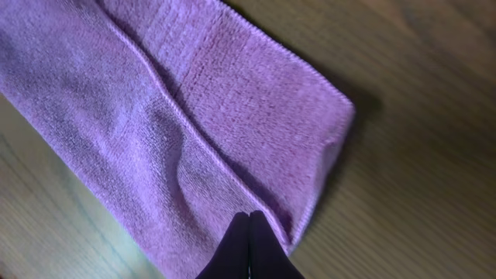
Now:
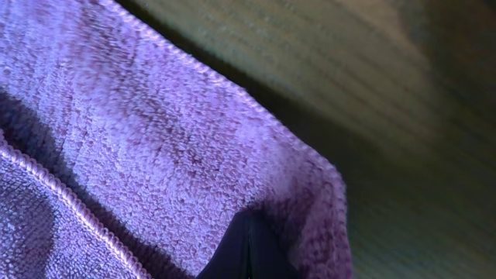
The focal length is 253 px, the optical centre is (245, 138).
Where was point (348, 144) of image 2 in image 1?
[367, 90]
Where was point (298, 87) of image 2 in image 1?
[338, 54]
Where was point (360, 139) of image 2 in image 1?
[375, 86]
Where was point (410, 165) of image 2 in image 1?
[406, 104]
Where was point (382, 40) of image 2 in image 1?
[390, 26]
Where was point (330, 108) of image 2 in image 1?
[357, 67]
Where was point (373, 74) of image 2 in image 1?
[384, 46]
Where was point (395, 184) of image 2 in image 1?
[397, 116]
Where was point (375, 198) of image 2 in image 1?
[383, 125]
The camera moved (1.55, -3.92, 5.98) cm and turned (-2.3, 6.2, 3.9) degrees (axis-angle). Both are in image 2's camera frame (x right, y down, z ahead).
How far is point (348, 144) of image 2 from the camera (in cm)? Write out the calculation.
Match in image 1: (367, 90)
Lens distortion: small
With the camera's turn undone = (367, 90) rotated by (2.3, -6.2, -3.9) degrees = (332, 75)
Shift in y = 75 - 144 = -69 px
Pixels from centre = 75 - 138 = -63 px
Depth = (focal length · move down - pixels from centre · move ahead) / shift = (253 · (-3.92) - (-63) · 5.98) / (-69) = (-991.76 - (-376.74)) / (-69) = -615.02 / (-69) = 8.9 cm
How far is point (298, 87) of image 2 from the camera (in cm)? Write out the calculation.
Match in image 1: (338, 54)
Lens distortion: small
With the camera's turn undone = (338, 54) rotated by (2.3, -6.2, -3.9) degrees = (303, 40)
Shift in y = 40 - 87 = -47 px
Pixels from centre = 40 - 138 = -98 px
Depth = (focal length · move down - pixels from centre · move ahead) / shift = (253 · (-3.92) - (-98) · 5.98) / (-47) = (-991.76 - (-586.04)) / (-47) = -405.72 / (-47) = 8.6 cm
